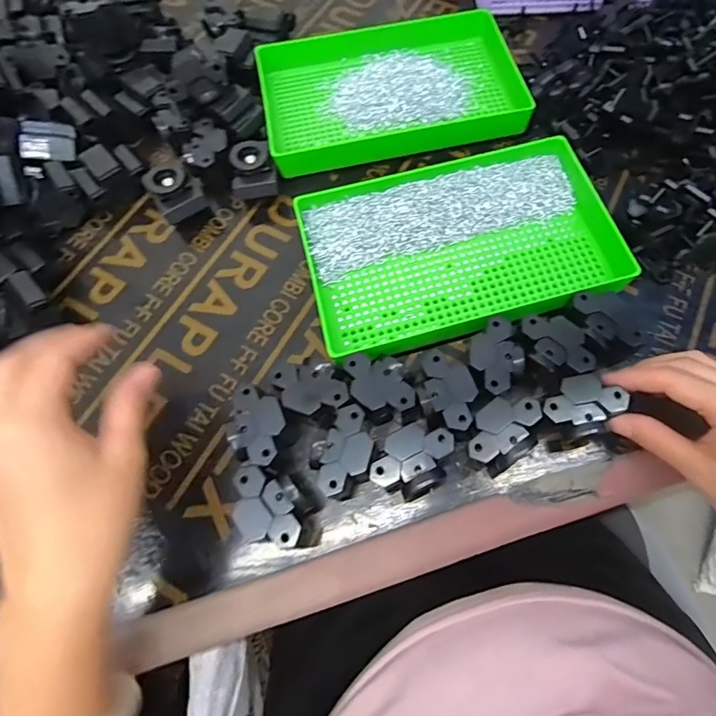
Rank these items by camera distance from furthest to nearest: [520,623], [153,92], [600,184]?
[153,92]
[600,184]
[520,623]

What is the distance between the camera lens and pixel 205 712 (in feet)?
1.325

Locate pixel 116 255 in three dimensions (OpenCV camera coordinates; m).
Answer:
(-0.210, -0.093, 0.435)

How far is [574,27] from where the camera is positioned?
44.1 centimetres

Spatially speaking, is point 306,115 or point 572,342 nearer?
point 572,342

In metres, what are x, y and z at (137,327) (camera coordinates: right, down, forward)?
(-0.178, -0.028, 0.410)

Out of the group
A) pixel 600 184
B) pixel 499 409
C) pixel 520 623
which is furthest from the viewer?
pixel 600 184

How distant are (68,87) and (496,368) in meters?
0.483

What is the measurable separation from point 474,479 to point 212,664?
26.2 centimetres

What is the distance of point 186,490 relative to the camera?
36.2 centimetres

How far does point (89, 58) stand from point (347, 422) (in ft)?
1.441

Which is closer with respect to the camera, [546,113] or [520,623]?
[520,623]

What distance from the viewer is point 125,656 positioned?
12.91 inches

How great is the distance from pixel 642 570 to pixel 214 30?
0.700 metres

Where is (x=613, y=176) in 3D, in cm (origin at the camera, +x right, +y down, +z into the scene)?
(24.7, -17.5, 41.6)

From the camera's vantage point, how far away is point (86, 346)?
0.289m

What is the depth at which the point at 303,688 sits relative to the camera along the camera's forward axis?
42.0cm

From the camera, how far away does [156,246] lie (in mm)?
436

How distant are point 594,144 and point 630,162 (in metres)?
0.051

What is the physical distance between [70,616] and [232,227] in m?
0.304

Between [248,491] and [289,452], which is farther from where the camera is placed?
[289,452]

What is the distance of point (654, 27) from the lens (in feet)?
1.282

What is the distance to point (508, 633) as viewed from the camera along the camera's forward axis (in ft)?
1.165
